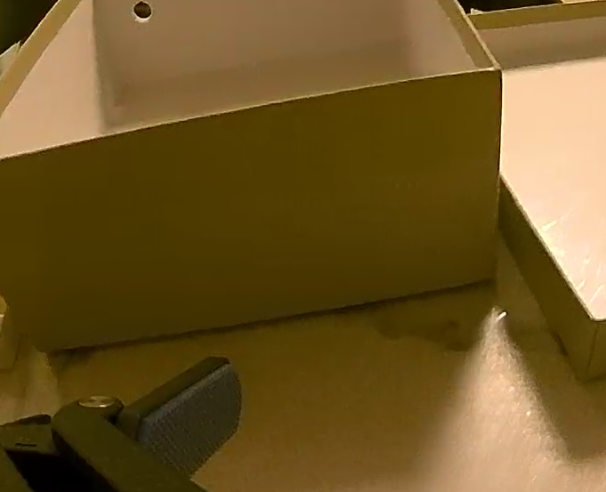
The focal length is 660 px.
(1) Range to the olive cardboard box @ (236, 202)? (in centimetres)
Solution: 27.7 cm
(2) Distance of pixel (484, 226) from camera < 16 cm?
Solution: No
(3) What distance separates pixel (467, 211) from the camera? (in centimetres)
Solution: 28.9 cm
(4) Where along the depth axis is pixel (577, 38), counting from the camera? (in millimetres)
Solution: 466 mm
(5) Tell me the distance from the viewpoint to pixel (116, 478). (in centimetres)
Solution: 7.8 cm
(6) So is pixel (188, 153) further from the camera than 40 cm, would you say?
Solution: No
